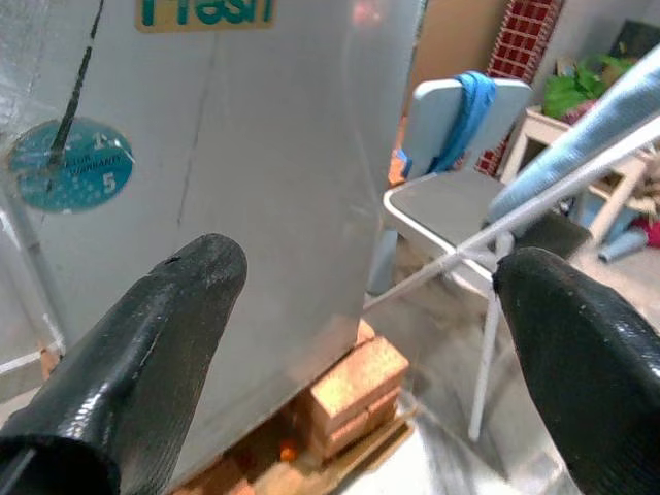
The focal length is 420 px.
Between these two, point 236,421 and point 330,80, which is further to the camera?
point 236,421

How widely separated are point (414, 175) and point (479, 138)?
0.614 feet

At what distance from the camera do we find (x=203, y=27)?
0.312 metres

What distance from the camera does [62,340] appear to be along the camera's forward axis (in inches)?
14.39

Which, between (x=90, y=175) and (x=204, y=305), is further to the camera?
(x=90, y=175)

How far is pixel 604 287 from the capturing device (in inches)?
2.99

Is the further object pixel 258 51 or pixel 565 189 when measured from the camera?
pixel 565 189

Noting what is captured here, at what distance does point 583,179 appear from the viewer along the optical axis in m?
0.602

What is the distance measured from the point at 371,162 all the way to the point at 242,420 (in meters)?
0.440

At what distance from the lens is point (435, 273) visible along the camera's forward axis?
84.6 cm

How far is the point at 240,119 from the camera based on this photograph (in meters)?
0.376

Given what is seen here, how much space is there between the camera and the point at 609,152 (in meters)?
0.568

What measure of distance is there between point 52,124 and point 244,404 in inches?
19.14

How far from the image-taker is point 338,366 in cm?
81.8

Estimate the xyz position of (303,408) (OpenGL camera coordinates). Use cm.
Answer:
(-4.8, -32.2, -81.1)

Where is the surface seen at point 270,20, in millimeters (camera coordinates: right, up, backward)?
(-49, 190, -351)

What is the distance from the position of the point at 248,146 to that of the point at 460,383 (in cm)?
88.6

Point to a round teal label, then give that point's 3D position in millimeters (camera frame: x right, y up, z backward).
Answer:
[70,165], at (-183, 56, -294)
